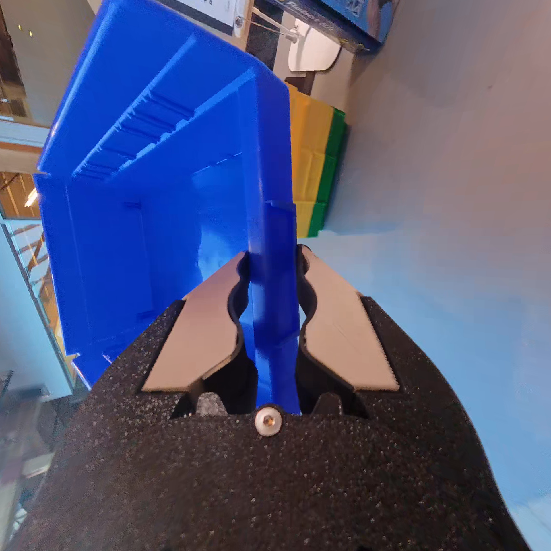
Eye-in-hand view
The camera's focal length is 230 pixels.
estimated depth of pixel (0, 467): 3576mm
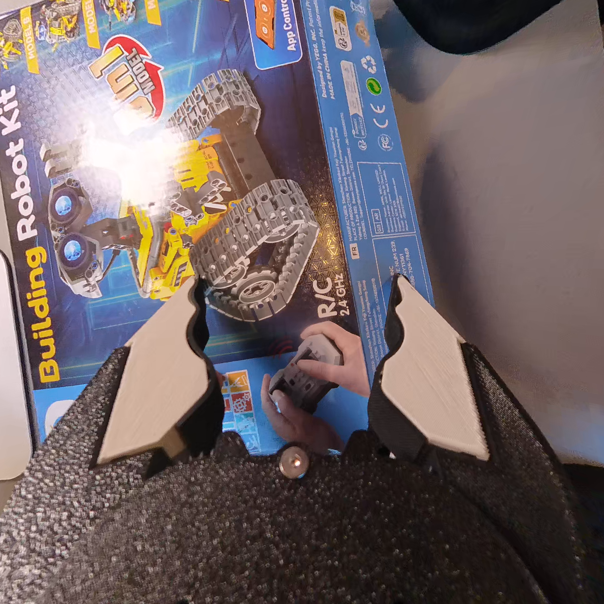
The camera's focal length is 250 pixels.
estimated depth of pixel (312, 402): 142mm
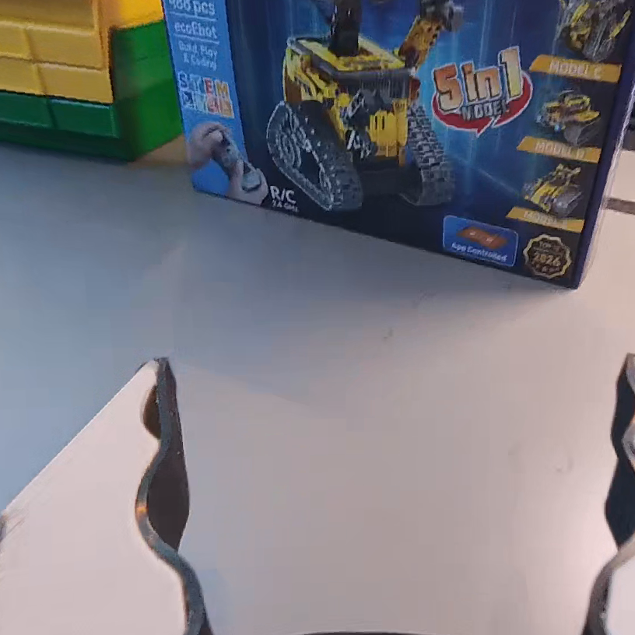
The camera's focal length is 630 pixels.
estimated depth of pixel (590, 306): 387mm
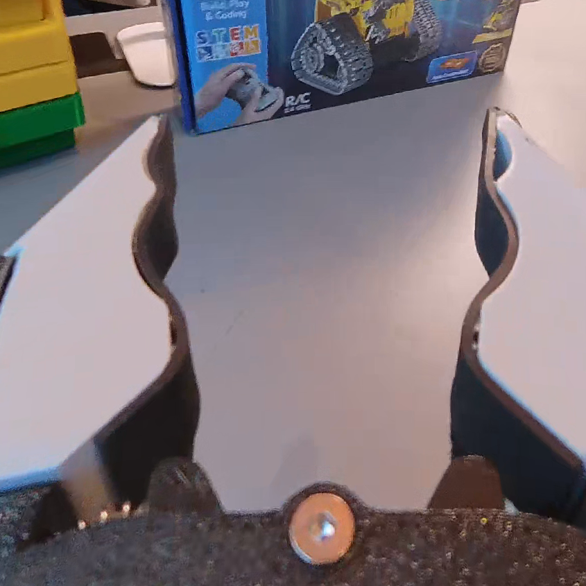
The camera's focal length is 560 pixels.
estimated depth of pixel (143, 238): 95mm
